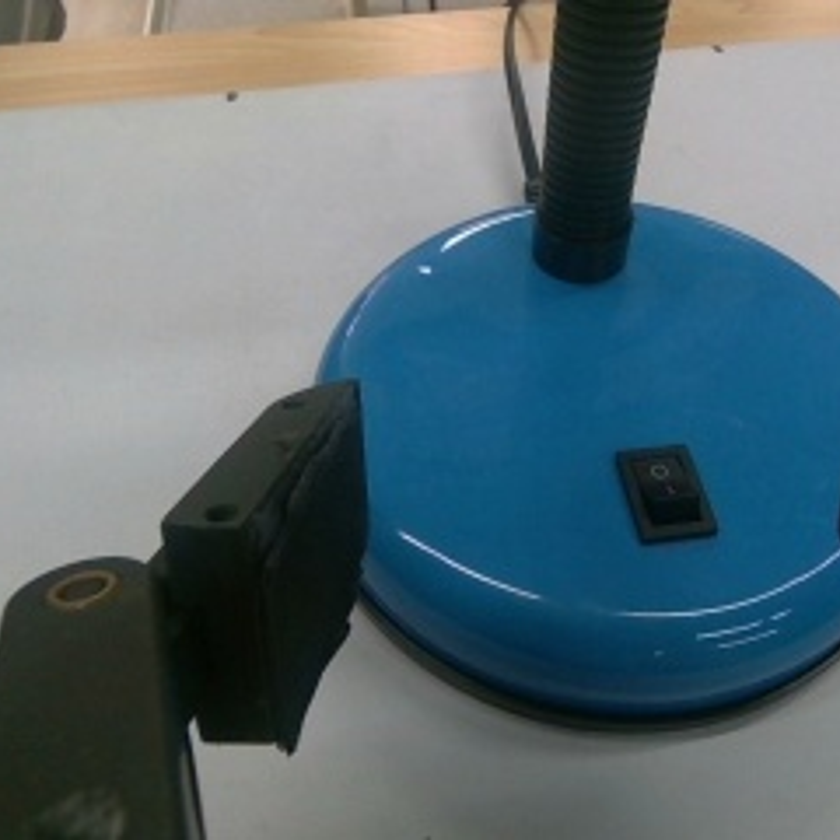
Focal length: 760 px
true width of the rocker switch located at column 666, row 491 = 1.4 cm
